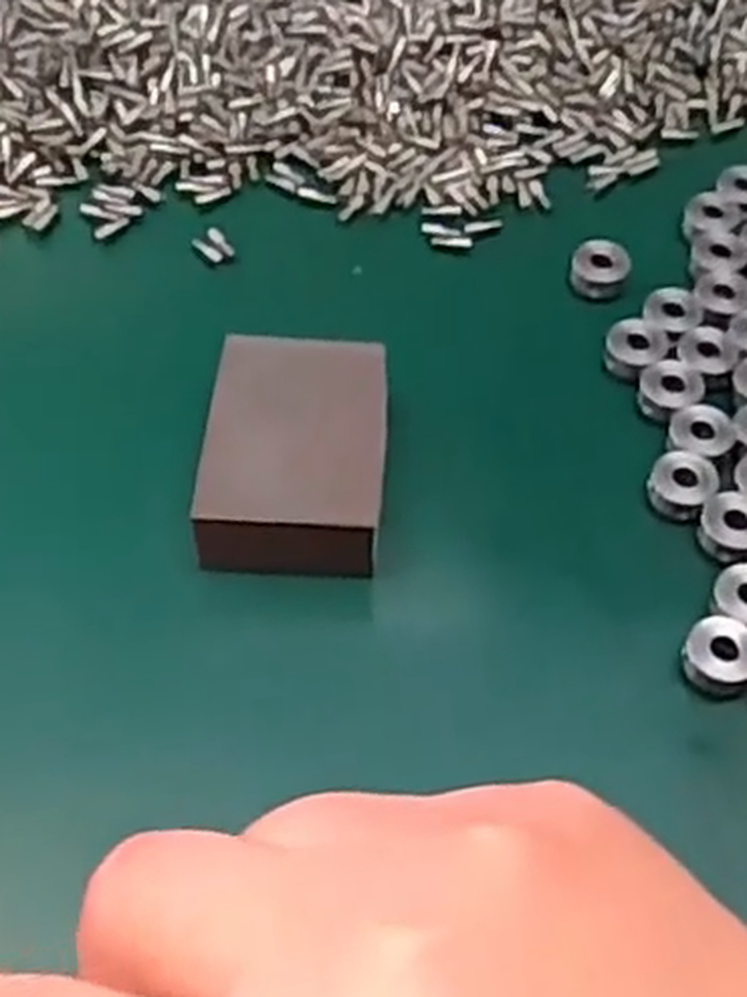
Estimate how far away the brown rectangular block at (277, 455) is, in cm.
36.4
